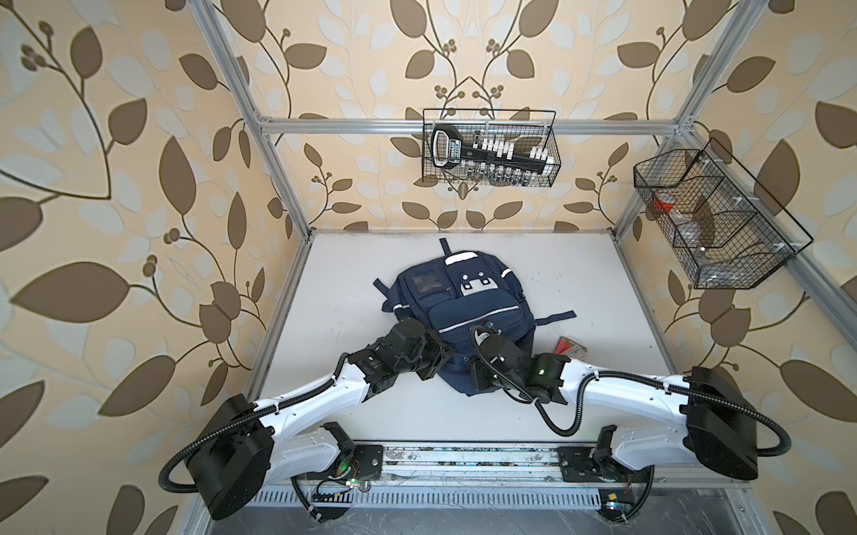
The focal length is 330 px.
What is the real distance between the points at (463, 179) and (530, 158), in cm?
31.3
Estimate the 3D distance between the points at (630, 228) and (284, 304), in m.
1.25
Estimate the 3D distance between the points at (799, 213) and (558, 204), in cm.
61.7
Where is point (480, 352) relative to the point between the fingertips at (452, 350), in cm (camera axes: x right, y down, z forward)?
4.5, -5.0, -20.7
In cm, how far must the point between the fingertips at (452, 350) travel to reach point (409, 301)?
21.9
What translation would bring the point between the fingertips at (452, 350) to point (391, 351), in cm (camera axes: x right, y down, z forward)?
-12.5, -4.6, -18.0
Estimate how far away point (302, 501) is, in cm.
70.2
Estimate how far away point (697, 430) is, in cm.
41.0
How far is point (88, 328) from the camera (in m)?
0.51
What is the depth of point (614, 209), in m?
1.18
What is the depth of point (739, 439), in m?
0.42
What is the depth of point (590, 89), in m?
0.87
